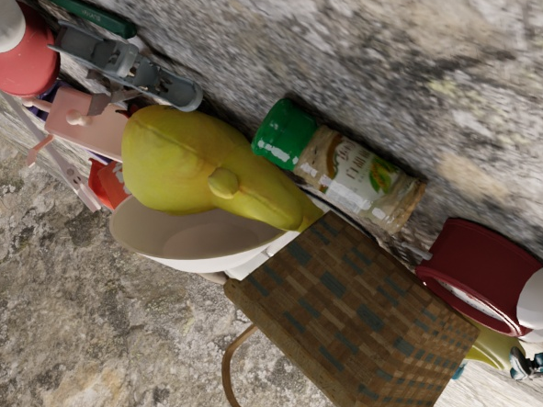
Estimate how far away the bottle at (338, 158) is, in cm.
54.3
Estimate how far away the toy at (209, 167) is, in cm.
70.8
